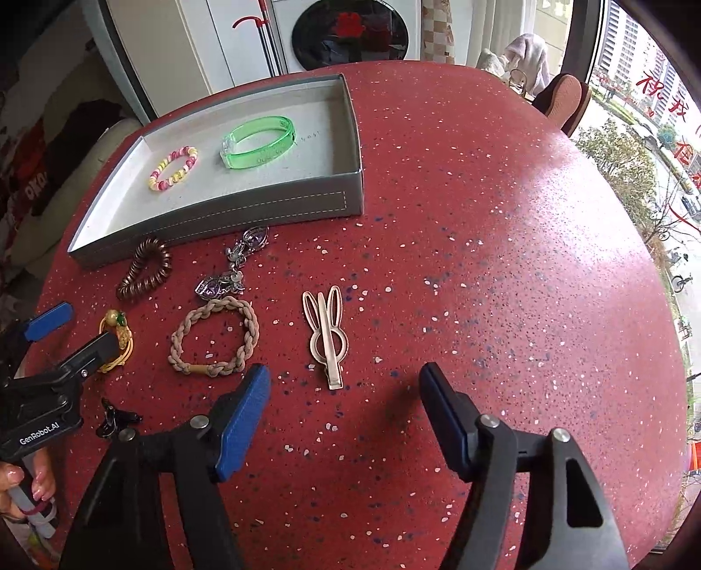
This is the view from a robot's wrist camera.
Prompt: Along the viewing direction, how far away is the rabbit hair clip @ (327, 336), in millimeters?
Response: 134

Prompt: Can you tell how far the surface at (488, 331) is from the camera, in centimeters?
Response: 13.0

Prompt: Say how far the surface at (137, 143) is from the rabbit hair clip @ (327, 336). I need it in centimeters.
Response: 37.3

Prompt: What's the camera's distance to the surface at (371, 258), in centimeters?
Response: 15.6

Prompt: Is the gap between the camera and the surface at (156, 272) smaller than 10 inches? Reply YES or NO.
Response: YES

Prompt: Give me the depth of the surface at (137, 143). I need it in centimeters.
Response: 24.0

